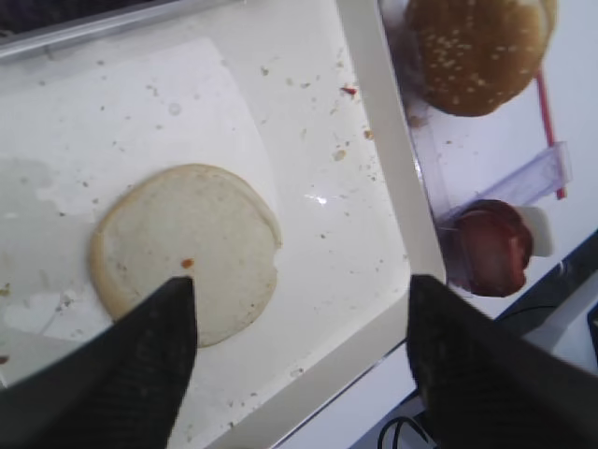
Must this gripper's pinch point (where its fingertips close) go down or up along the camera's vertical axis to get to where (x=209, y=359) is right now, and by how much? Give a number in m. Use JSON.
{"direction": "down", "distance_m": 0.057}

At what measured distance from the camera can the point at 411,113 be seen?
1.037 feet

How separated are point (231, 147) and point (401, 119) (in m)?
0.107

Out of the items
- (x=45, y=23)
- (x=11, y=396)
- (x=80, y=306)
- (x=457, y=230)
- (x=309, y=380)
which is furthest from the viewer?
(x=457, y=230)

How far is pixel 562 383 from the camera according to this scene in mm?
68

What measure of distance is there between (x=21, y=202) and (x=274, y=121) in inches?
5.12

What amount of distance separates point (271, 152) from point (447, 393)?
0.604 ft

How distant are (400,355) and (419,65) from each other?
0.647 feet

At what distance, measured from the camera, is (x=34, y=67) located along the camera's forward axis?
19.8cm

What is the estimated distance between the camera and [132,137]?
221mm

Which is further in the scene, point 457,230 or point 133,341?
point 457,230

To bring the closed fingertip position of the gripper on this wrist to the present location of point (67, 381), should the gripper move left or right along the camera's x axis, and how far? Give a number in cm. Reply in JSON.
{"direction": "left", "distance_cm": 3.7}

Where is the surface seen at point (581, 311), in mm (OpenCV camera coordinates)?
(250, 96, 409)

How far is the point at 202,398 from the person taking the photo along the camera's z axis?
248 millimetres

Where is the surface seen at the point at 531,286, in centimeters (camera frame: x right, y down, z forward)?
(20.3, 7.4, 40.6)

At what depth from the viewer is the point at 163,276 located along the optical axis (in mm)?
233

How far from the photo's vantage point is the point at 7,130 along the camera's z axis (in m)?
0.195

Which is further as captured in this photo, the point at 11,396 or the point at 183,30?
the point at 183,30

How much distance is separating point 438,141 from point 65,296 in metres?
0.255

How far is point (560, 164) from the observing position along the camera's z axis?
409 mm

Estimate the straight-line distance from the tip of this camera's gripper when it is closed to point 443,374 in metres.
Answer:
0.039

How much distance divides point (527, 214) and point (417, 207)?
7.5 centimetres

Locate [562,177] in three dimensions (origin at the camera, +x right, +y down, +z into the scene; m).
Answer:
(0.235, -0.023, 0.413)

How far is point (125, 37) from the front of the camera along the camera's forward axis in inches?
8.50

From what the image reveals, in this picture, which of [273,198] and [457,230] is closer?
[273,198]

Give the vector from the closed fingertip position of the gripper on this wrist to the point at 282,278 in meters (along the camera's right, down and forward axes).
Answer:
(-0.011, 0.016, 0.148)

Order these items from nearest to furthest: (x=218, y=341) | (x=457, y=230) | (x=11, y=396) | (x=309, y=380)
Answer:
(x=11, y=396), (x=218, y=341), (x=309, y=380), (x=457, y=230)
